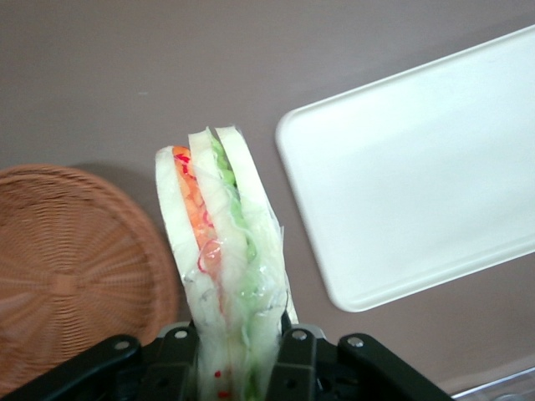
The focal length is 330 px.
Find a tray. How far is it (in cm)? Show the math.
Location: (419, 176)
Edge pixels: (401, 73), (471, 273)
Size in the image = √((471 - 401)² + (273 - 73)²) = 212 px
Real size ≈ 27.0 cm
Depth = focal length × real size / size in the image = 330 × 27.0 / 212 = 42.0 cm
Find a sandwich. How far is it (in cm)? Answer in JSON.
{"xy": [220, 251], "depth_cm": 13.9}
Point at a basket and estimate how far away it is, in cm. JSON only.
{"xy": [74, 259], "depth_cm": 39.7}
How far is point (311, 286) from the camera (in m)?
0.418
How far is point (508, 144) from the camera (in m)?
0.404
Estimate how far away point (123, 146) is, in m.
0.403
